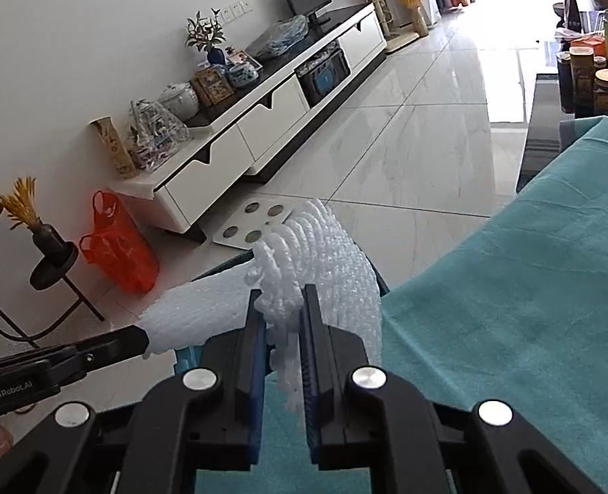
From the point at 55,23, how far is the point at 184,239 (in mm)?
1154

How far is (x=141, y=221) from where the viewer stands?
178.1 centimetres

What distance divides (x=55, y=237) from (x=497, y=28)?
3014 mm

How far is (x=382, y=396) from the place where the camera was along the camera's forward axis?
7.4 cm

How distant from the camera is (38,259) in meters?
1.470

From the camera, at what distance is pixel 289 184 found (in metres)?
1.864

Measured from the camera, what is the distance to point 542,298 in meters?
0.215

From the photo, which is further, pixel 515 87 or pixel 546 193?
pixel 515 87

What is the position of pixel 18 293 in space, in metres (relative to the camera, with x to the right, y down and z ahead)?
(-1.197, 0.231, 1.430)

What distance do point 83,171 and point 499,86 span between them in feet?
6.775

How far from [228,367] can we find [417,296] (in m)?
0.189

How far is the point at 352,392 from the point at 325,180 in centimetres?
174.1

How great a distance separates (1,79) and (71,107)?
1.134ft

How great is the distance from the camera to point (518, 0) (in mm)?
2749

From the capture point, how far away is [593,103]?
77.3 cm

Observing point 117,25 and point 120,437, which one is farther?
point 117,25

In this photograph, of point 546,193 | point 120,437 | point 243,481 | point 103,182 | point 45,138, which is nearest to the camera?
point 120,437

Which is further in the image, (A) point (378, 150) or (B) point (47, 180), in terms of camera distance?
(A) point (378, 150)

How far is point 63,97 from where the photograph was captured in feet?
4.709

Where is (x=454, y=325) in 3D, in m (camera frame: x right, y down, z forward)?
(0.088, 0.048, 0.228)

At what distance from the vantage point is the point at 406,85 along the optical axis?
7.265 ft

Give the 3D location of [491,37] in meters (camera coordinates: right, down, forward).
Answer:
(1.319, -1.390, 2.346)

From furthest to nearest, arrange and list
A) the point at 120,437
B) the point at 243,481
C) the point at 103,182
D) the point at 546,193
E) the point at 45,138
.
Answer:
the point at 103,182
the point at 45,138
the point at 546,193
the point at 243,481
the point at 120,437
